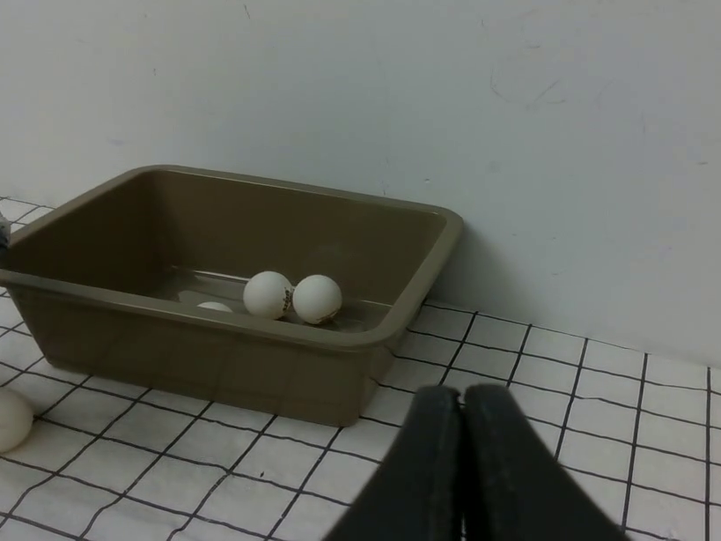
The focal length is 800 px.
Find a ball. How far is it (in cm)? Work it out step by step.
Position in the image: (319, 291)
Edge pixels: (292, 299), (342, 299)
Apparent size = 342 - 292 = 50 px
Physical size: about 3.9 cm
Depth = focal length * physical size / apparent size = 800 * 3.9 / 50 = 62.4 cm
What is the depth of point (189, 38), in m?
0.702
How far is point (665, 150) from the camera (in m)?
0.583
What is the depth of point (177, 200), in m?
0.712
